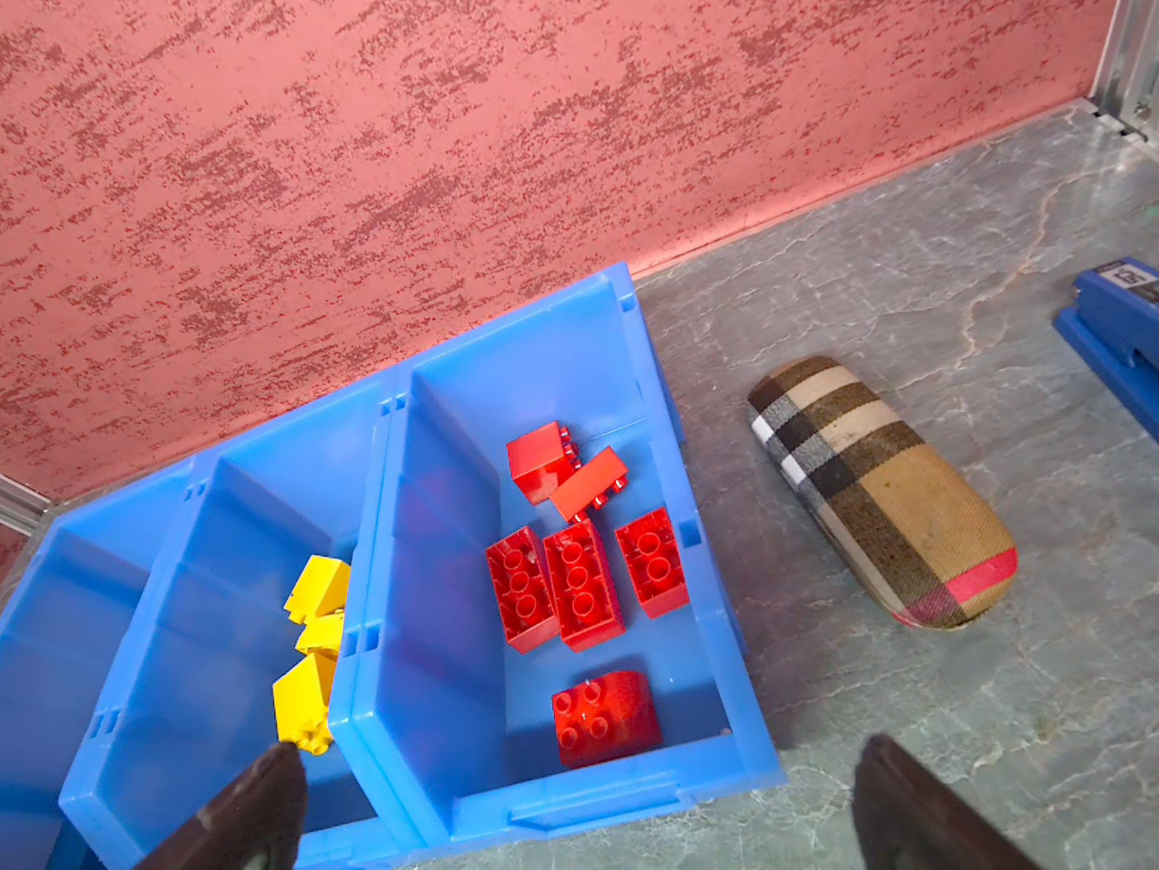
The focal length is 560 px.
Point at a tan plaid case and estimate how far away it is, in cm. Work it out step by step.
Location: (917, 534)
Endpoints: (766, 377), (986, 609)
Size in pixels = √((986 − 766)² + (609 − 377)²) = 320 px
Real size ≈ 15.3 cm
Distance from the camera = focal length × real size / size in pixels = 560 × 15.3 / 320 = 26.8 cm
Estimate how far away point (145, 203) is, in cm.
45.2
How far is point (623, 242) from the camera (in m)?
0.50
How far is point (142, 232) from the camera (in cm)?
47.1
